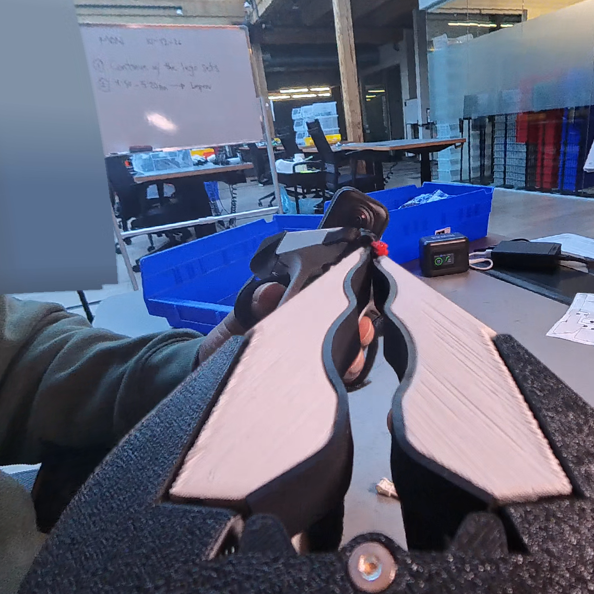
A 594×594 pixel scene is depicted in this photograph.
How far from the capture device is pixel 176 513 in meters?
0.07

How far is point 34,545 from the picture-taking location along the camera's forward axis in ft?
1.04

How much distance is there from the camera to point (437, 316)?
0.10 metres

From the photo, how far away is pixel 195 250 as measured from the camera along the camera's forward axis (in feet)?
2.20

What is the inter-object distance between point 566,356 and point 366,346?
0.909ft

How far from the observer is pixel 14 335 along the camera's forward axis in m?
0.36

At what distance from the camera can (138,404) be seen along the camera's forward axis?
33.6 centimetres

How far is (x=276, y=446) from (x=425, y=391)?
29mm

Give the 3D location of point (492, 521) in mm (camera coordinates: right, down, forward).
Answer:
(28, 32, 56)

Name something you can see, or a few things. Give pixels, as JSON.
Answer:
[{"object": "small red pin", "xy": [379, 247]}]

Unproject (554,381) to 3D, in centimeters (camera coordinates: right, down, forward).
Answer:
(5.2, 1.7, 7.6)

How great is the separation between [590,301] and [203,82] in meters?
2.47

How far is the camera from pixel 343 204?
1.012 ft

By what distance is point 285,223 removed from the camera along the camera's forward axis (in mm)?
791
